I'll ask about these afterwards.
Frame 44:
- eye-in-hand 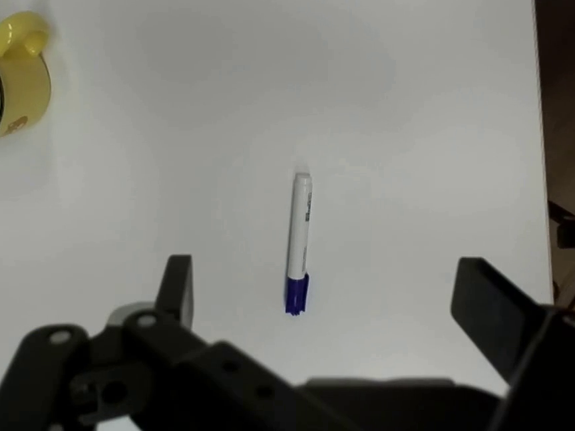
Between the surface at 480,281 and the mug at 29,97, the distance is 36 centimetres.
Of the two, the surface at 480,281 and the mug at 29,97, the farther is the mug at 29,97.
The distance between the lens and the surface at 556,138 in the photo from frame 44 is 117 centimetres.
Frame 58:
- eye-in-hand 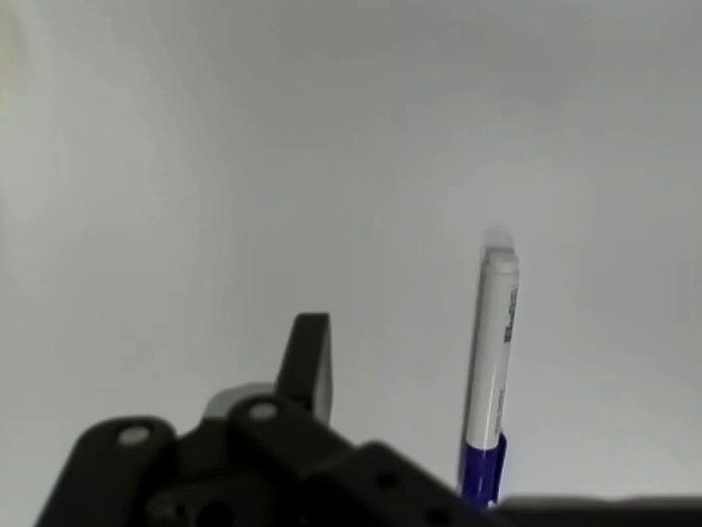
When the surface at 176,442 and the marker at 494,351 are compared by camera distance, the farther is the marker at 494,351.
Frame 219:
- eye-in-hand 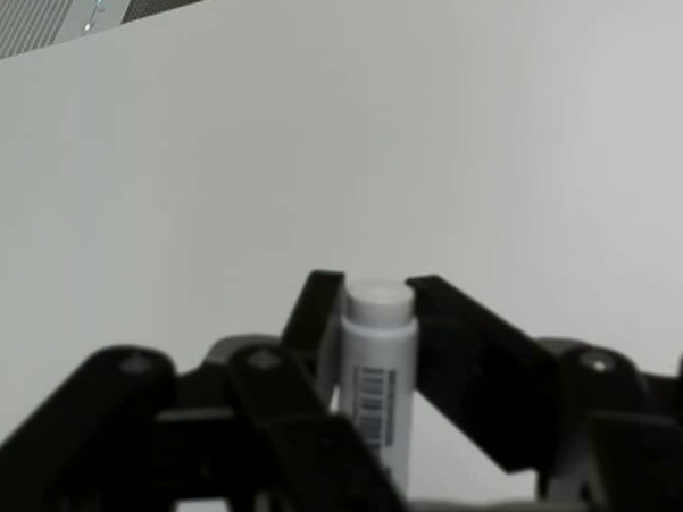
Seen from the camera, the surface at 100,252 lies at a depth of 49 centimetres.
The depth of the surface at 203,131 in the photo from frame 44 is 42 centimetres.
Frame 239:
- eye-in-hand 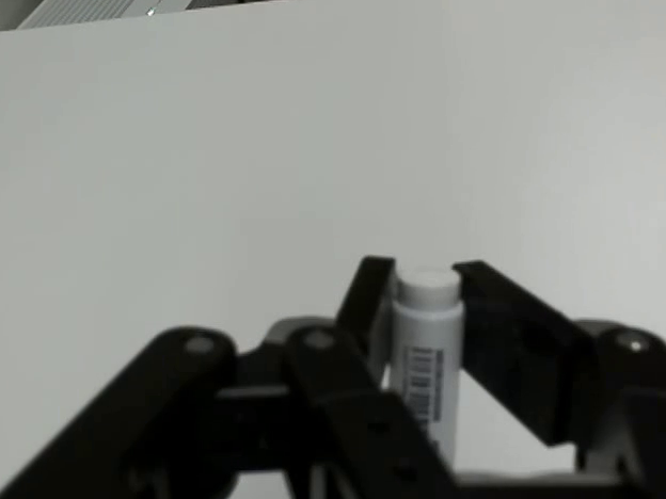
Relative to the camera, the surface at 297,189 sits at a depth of 45 centimetres.
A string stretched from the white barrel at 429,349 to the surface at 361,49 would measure 41 centimetres.
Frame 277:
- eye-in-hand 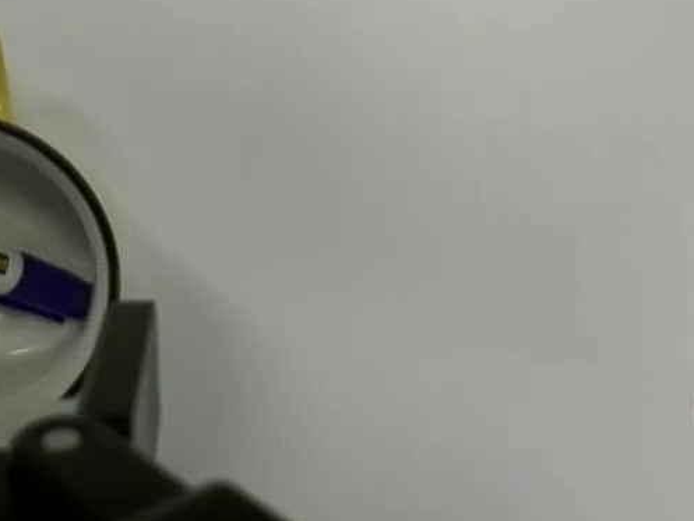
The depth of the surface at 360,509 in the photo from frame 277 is 39 centimetres.
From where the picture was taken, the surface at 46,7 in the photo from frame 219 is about 106 centimetres away.
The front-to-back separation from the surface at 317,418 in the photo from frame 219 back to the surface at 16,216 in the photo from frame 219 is 42 centimetres.
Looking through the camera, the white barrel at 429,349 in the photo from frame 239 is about 15 centimetres away.
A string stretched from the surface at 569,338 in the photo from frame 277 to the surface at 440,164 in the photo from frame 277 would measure 8 centimetres.
